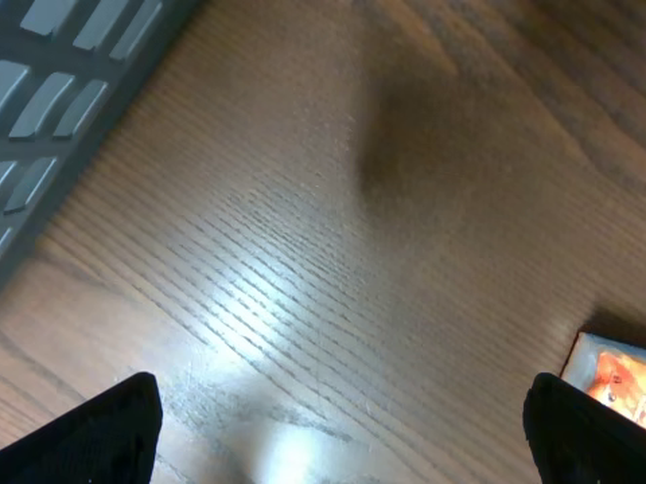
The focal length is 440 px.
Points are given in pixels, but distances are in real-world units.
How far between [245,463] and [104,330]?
0.349 ft

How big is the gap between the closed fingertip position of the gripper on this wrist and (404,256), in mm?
128

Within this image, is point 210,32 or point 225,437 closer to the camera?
point 210,32

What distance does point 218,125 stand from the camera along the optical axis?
0.21m

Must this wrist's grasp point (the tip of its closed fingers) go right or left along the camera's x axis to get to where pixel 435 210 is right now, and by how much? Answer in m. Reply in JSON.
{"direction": "right", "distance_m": 0.052}

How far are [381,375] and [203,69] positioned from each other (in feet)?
0.58

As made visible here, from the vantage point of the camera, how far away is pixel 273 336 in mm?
229

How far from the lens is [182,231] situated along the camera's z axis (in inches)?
8.79

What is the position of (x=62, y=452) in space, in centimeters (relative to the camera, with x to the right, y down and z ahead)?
(-3.9, 3.2, 6.6)

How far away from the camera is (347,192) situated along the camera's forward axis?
0.696 ft

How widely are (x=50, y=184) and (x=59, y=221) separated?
3.2 cm

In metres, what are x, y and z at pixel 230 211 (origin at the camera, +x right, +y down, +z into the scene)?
(-0.045, -0.015, 0.219)

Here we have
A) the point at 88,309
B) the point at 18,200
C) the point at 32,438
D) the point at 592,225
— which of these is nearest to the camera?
the point at 32,438

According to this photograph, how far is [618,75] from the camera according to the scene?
0.19 m

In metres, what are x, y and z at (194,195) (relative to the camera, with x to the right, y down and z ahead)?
(-0.063, -0.023, 0.219)

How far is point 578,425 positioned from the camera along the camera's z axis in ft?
0.24

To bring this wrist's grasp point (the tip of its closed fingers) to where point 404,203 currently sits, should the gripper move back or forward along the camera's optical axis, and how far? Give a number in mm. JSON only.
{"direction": "forward", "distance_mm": 115}

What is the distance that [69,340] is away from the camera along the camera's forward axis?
0.24 meters

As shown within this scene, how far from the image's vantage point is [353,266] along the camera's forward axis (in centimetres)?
21.8

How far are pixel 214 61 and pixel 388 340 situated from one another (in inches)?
6.33

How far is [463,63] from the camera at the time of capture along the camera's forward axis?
19.7cm

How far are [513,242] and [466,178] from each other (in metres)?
0.04

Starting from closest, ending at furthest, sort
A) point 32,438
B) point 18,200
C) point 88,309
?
1. point 32,438
2. point 18,200
3. point 88,309

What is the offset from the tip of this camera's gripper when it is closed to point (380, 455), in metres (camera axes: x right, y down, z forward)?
(0.029, 0.082, 0.140)

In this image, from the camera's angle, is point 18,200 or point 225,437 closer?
point 18,200
